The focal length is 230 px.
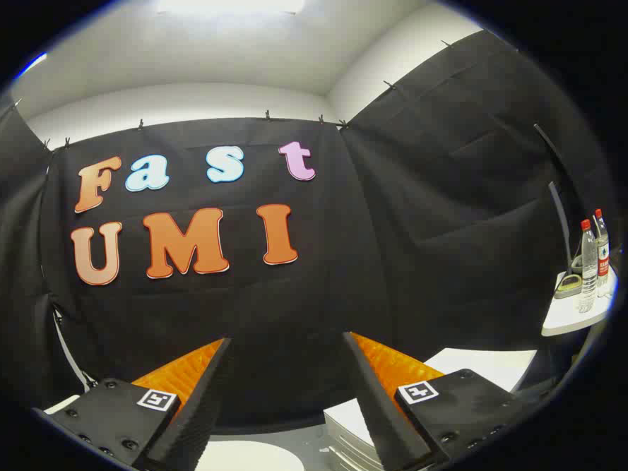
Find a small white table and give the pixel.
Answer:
(572, 318)

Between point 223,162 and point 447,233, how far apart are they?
3.782 feet

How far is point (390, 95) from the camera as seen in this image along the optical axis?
1138 millimetres

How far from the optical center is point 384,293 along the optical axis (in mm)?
1194

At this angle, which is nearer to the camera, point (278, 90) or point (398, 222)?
point (398, 222)

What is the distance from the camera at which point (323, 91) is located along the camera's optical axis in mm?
2133

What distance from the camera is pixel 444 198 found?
99.2 centimetres

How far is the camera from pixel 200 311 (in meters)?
0.844

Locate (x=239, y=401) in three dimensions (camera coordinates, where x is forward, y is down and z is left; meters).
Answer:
(0.819, 0.947, 0.338)

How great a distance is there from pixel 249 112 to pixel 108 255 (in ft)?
5.646

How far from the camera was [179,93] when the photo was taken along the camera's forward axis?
145.2 cm

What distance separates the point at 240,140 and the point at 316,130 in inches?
20.23

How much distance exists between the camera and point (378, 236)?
1.254 metres

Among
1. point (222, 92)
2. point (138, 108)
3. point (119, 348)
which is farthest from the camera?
point (222, 92)

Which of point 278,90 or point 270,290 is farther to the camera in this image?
point 278,90

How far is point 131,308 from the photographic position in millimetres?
719

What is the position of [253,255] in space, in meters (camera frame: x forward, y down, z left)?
(0.990, 0.099, 0.263)

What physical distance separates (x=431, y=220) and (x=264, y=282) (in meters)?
0.858
